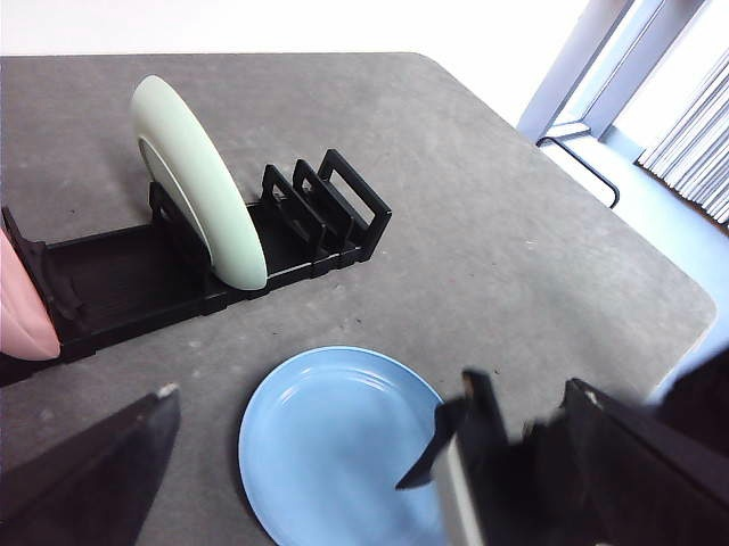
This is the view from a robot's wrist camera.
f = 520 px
gripper advance to level with the pink plate at pixel x=19, y=304 = 9.9 inches
L/R of the pink plate at pixel x=19, y=304 w.r.t. gripper = Left
